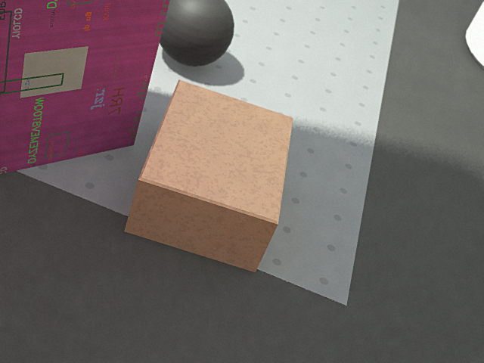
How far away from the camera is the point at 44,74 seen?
0.789ft

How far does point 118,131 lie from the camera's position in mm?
284

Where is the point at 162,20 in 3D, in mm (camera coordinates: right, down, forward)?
(-29, -60, 256)

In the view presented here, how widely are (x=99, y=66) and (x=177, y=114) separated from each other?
3.8 cm

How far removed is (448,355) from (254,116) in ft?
0.402

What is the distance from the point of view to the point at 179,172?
249 millimetres

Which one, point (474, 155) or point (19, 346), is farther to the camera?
point (474, 155)

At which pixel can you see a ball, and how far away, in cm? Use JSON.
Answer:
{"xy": [197, 31], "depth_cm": 32.9}

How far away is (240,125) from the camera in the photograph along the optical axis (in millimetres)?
281

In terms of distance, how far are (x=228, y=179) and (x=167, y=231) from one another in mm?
30

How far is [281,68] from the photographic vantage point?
38.3 centimetres

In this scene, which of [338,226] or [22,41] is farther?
[338,226]

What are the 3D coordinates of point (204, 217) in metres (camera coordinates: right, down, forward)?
(-0.014, 0.013, 0.248)

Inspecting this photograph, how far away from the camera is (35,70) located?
0.237 meters

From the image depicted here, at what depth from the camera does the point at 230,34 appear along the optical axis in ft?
1.119

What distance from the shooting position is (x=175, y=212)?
9.77 inches

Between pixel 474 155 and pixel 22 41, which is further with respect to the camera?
pixel 474 155

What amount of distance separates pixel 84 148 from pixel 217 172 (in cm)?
6.1
